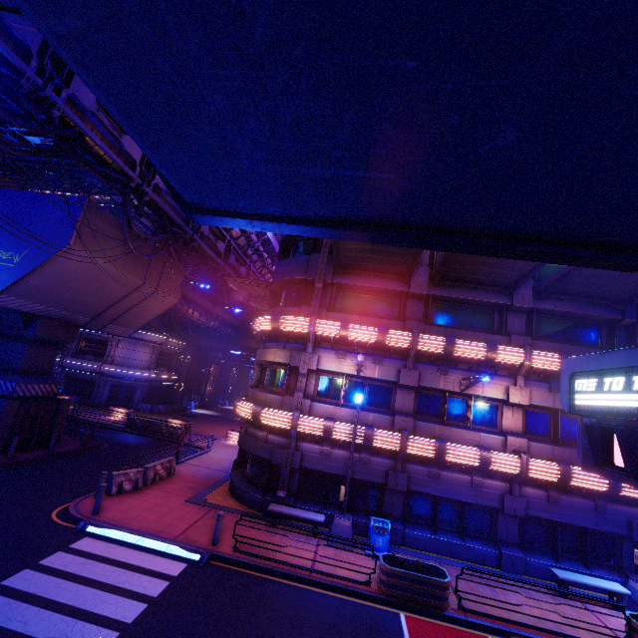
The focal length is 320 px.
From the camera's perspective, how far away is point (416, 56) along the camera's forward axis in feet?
3.51

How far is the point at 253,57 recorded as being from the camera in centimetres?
117

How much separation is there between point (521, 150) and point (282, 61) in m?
1.04

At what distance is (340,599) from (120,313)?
21271 mm

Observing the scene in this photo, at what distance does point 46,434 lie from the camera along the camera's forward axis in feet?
63.2

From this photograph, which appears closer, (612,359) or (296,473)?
(612,359)

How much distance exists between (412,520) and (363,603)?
5.49 m

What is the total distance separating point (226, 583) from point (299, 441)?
21.1 feet

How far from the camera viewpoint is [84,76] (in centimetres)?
138

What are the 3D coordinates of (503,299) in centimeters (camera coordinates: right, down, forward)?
(927, -97, 1599)

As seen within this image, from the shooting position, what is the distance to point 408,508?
15.0m

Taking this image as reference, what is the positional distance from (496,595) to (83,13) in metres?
16.7

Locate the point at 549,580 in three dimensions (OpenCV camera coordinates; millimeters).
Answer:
(9535, 10811, 13180)

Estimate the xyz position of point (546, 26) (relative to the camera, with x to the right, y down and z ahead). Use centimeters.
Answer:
(66, -85, 93)

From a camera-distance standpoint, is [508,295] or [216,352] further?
[216,352]

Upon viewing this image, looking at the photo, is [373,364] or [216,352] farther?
[216,352]

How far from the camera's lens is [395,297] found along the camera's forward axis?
17.2 m

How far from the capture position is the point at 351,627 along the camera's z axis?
350 inches

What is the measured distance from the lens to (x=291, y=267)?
18.1 m

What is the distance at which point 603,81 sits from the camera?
1.04 m

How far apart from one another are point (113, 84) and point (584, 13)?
172cm

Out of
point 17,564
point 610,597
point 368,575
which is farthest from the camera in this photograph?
point 610,597

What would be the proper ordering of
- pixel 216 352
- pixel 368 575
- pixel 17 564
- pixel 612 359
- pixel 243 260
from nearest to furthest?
pixel 612 359 → pixel 17 564 → pixel 368 575 → pixel 243 260 → pixel 216 352
